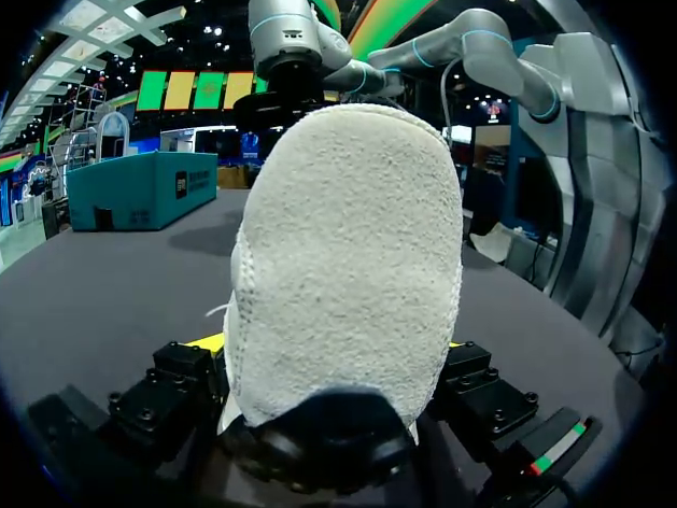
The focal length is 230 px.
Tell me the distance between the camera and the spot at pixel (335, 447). 1.5 in.
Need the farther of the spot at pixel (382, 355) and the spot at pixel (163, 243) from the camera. The spot at pixel (163, 243).
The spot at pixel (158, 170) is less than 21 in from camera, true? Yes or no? Yes.
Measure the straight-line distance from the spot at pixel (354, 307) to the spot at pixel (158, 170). 16.2 in.
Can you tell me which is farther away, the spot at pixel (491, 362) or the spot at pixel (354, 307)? The spot at pixel (491, 362).
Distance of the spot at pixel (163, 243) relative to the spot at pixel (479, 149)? 153.8 in.
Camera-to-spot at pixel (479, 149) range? 110.4 in.
